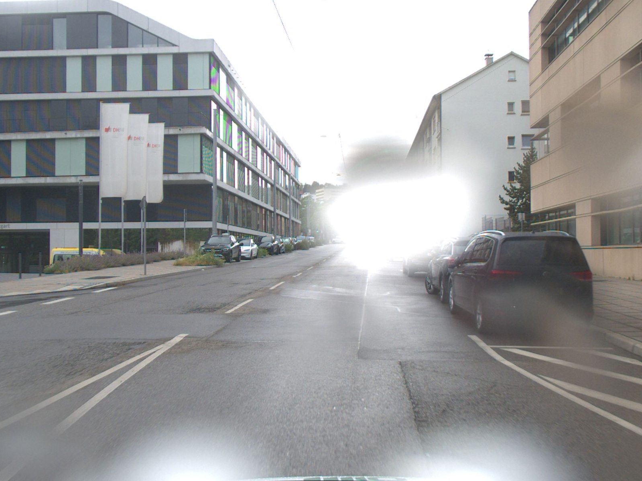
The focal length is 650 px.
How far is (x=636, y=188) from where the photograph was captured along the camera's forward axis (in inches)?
835

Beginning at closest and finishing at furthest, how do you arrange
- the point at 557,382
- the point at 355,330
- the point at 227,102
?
the point at 557,382 → the point at 355,330 → the point at 227,102

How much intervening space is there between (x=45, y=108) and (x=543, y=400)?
5862 cm

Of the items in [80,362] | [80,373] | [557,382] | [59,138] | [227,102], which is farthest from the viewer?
[227,102]

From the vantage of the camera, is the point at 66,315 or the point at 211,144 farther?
the point at 211,144

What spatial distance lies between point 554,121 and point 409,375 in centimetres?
2494

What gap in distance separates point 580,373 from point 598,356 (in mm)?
1390

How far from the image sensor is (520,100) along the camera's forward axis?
2120 inches

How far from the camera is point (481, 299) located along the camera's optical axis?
35.4ft

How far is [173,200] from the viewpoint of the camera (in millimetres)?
55924

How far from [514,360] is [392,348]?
170cm

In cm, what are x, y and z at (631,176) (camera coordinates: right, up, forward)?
(1003, 196, 2088)

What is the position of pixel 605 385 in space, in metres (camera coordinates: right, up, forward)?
(3.00, -1.45, 6.84)

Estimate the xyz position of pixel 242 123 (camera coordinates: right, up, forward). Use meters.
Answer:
(-8.32, 11.73, 68.19)

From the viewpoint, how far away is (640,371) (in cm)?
767

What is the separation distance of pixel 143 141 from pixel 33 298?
737 inches

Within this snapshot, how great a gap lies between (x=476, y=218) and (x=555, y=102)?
25.1 metres

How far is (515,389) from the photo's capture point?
22.0ft

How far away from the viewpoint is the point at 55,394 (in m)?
6.54

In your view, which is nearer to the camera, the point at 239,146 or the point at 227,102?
the point at 227,102

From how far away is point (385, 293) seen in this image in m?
18.3

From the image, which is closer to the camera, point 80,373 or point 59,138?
point 80,373

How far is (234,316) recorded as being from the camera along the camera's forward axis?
12.9 meters
